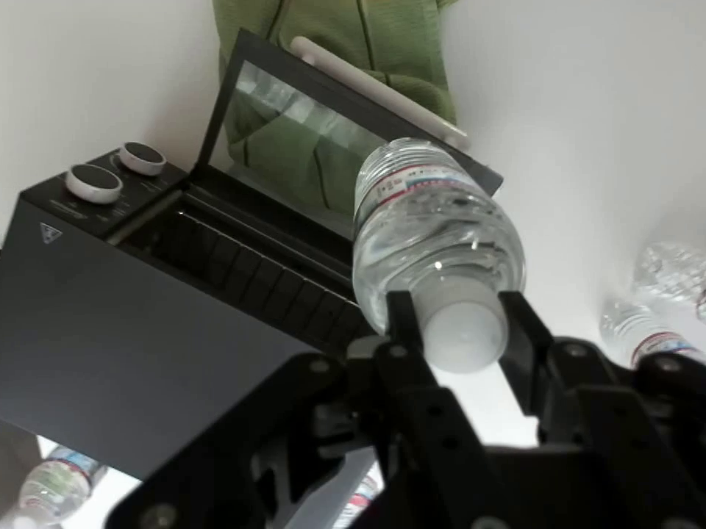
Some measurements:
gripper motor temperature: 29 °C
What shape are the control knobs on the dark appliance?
The knobs are round.

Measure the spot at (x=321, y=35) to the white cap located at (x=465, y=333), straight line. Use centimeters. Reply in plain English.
The distance separating the spot at (x=321, y=35) and the white cap located at (x=465, y=333) is roughly 45.6 centimeters.

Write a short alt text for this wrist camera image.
A robot gripper holds a clear plastic bottle near a dark toaster oven with its door open, with a green cloth and more bottles around it.

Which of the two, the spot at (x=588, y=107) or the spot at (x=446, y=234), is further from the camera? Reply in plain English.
Ranking the spot at (x=588, y=107) and the spot at (x=446, y=234) by depth, the farther comes out as the spot at (x=588, y=107).

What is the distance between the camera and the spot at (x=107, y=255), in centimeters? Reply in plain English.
The distance from the camera to the spot at (x=107, y=255) comes out to 42.5 centimeters.

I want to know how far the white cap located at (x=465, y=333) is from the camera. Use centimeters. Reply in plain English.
In this image, the depth of the white cap located at (x=465, y=333) is roughly 15.5 centimeters.

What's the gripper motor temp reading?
29 °C

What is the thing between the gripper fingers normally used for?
It's normally used for holding drinking water.

